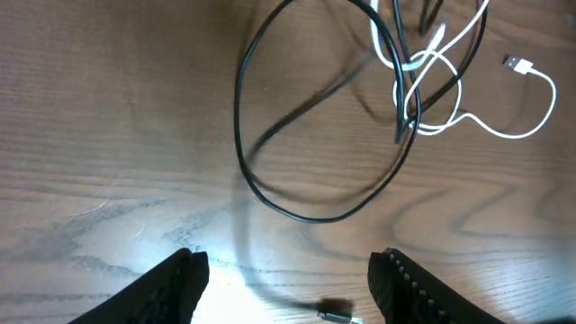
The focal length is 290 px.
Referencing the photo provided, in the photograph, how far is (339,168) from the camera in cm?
29.4

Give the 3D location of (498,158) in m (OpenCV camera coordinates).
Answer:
(0.258, -0.005, 0.359)

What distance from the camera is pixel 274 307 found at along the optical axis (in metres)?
0.28

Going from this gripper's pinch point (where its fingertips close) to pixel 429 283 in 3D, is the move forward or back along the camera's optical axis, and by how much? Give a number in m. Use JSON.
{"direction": "back", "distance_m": 0.026}

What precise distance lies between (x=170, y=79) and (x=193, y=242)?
0.14 m

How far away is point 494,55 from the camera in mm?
351

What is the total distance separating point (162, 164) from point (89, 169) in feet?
0.18

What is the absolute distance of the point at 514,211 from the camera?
0.37 m

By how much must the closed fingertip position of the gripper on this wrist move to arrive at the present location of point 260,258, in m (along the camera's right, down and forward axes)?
(-0.027, 0.056, 0.178)

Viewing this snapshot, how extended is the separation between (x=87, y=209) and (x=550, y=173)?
21.04 inches

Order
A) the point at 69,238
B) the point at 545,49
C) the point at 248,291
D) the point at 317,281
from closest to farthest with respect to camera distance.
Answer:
the point at 69,238 < the point at 248,291 < the point at 317,281 < the point at 545,49

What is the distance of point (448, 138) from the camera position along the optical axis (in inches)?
13.15

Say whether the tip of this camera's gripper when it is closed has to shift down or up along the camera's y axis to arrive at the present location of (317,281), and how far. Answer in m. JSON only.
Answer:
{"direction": "down", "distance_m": 0.085}

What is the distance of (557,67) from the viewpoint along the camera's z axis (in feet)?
1.26

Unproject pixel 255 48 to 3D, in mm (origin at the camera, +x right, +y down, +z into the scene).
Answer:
(-31, -103, 263)

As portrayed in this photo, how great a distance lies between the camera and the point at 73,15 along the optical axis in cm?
22.1

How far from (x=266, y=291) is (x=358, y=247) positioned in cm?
10.3

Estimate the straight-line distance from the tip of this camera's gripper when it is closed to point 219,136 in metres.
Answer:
0.18

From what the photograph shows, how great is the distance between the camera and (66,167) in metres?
0.22

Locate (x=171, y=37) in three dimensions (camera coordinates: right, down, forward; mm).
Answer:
(-99, -104, 242)

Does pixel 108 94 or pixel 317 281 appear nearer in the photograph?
pixel 108 94

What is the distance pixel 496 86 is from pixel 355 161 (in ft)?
0.70

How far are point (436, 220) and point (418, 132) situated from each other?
10.3 centimetres

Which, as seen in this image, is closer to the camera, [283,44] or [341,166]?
[283,44]

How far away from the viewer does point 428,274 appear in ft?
0.24

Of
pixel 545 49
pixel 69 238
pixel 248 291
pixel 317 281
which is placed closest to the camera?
pixel 69 238
